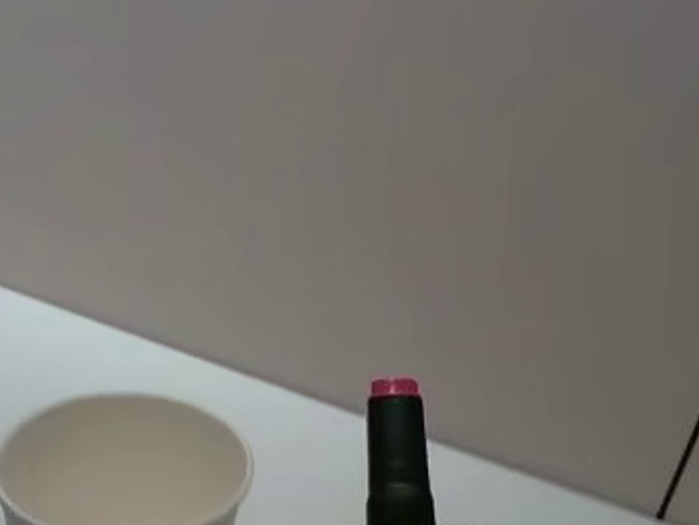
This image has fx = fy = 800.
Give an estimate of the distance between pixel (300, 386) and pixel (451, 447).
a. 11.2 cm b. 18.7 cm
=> a. 11.2 cm
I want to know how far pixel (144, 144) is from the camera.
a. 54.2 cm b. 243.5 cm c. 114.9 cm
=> a. 54.2 cm
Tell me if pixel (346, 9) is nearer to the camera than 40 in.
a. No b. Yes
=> b. Yes
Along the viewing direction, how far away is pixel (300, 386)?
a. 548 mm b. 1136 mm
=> a. 548 mm
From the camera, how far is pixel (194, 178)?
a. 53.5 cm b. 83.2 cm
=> a. 53.5 cm
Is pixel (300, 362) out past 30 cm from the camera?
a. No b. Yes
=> b. Yes
